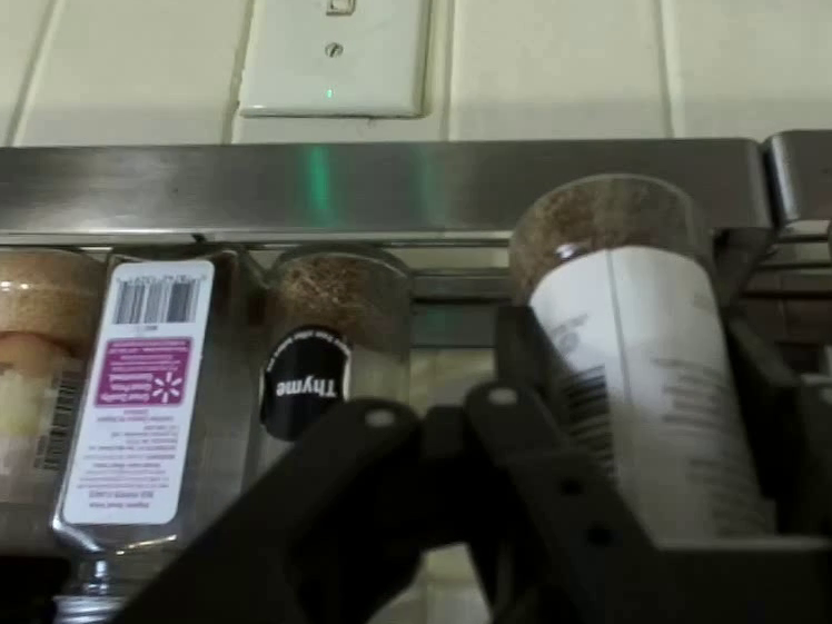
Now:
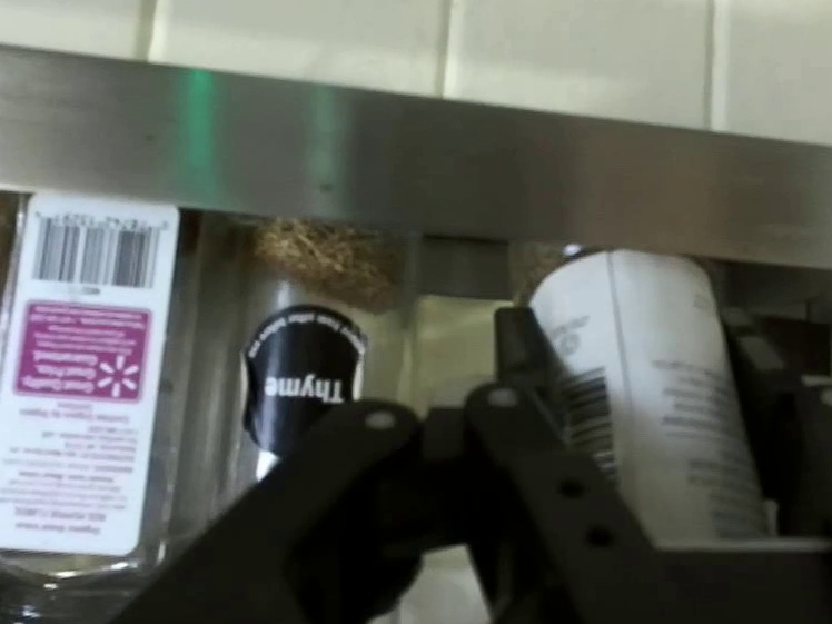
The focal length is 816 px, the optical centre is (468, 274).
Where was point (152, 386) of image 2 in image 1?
[191, 392]
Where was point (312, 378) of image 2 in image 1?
[310, 378]
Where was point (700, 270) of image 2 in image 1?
moved
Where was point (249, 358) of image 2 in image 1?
[267, 372]
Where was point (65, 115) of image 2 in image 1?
[122, 182]
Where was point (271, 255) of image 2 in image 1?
[286, 299]
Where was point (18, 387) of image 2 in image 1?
[97, 402]
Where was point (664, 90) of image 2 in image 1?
hidden
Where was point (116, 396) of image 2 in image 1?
[165, 402]
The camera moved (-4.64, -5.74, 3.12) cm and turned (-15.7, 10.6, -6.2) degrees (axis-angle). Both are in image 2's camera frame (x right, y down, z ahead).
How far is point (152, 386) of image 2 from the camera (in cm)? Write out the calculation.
Same point in image 1: (191, 392)
Lens distortion: small
With the camera's turn undone = (191, 392) rotated by (15.7, -10.6, 6.2) degrees = (8, 125)
Disparity in y = 125 - 386 = -261 px
Pixels from centre = 125 - 274 = -149 px
Depth = (focal length * move down - pixels from centre * move ahead) / disparity = (816 * (-5.74) - (-149) * 3.12) / (-261) = (-4683.84 - (-464.88)) / (-261) = -4218.96 / (-261) = 16.2 cm
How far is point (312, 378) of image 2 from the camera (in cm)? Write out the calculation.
Same point in image 1: (310, 378)
Lens distortion: small
With the camera's turn undone = (310, 378) rotated by (15.7, -10.6, 6.2) degrees = (145, 125)
Disparity in y = 125 - 378 = -253 px
Pixels from centre = 125 - 274 = -149 px
Depth = (focal length * move down - pixels from centre * move ahead) / disparity = (816 * (-5.74) - (-149) * 3.12) / (-253) = (-4683.84 - (-464.88)) / (-253) = -4218.96 / (-253) = 16.7 cm
